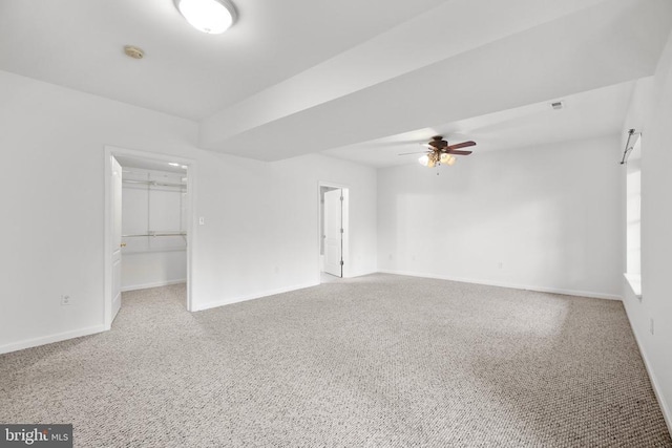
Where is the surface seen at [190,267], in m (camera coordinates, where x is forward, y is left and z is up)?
(3.99, 1.99, -0.59)

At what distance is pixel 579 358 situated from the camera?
255 cm

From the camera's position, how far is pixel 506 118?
152 inches

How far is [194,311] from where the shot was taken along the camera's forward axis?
3.99 m

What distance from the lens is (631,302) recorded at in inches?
132

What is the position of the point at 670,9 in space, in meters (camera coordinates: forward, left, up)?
(1.38, -1.58, 1.01)

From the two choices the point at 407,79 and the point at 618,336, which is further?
the point at 618,336

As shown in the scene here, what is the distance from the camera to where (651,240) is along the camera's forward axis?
2164 millimetres

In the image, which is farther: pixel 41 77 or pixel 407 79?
pixel 41 77

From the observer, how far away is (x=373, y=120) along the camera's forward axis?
288 centimetres

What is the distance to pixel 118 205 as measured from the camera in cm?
391

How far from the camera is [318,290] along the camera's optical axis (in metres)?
5.32

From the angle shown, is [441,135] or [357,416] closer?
[357,416]

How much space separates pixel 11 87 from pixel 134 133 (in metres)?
1.01

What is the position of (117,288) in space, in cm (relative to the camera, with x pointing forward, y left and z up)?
(383, 287, -84)

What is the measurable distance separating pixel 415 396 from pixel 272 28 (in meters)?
2.78

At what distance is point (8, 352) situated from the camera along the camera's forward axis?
270 cm

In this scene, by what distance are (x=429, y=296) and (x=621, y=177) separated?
3.38 meters

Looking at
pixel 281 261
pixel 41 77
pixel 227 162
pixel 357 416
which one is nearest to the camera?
pixel 357 416

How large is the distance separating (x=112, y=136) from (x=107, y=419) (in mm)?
2905

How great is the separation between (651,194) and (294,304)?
393 cm

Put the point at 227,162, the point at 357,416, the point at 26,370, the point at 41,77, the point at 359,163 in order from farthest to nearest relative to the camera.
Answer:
1. the point at 359,163
2. the point at 227,162
3. the point at 41,77
4. the point at 26,370
5. the point at 357,416

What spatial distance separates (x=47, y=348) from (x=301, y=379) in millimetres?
2549
